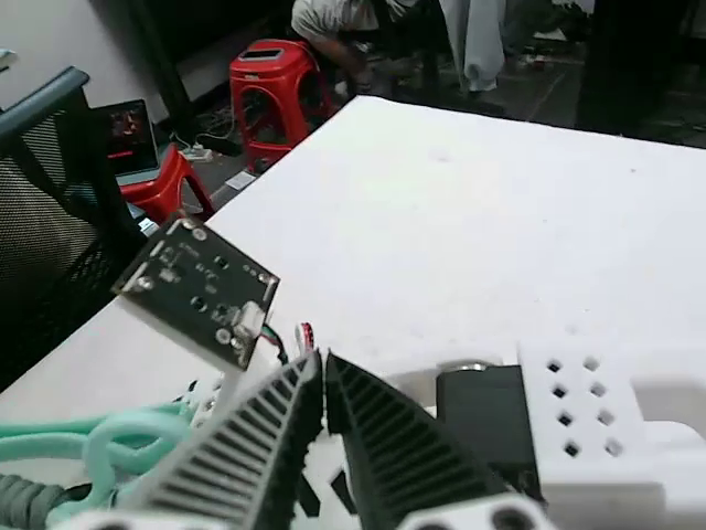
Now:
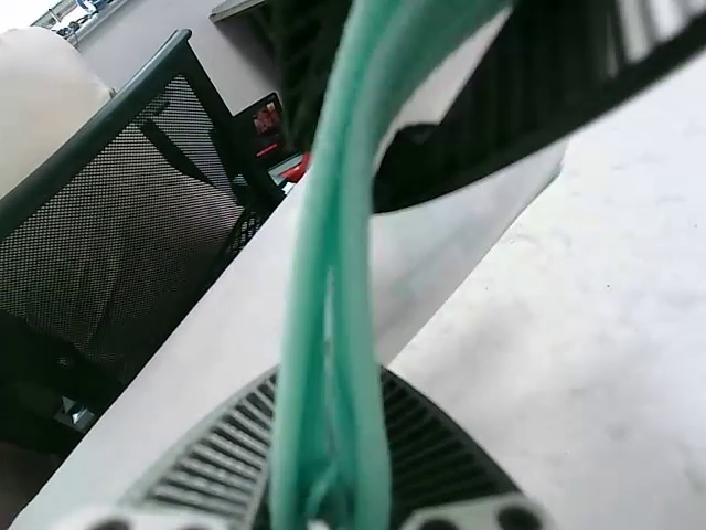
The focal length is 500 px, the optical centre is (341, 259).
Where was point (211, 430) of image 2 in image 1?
on the gripper
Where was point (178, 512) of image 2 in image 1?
on the gripper
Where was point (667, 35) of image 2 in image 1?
out of view
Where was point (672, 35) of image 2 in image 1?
out of view
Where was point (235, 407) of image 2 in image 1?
on the gripper
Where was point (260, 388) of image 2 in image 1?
on the gripper
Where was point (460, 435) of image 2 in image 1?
on the gripper
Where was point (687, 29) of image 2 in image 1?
out of view
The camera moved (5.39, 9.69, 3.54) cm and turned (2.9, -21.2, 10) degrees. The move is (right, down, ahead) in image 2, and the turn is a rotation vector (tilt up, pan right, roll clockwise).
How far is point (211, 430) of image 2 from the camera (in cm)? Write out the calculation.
Same point in image 1: it moves with the camera, so can't triangulate
Depth ≈ 9.4 cm
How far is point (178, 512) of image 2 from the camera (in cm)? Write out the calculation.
Same point in image 1: it moves with the camera, so can't triangulate
Depth ≈ 7.7 cm
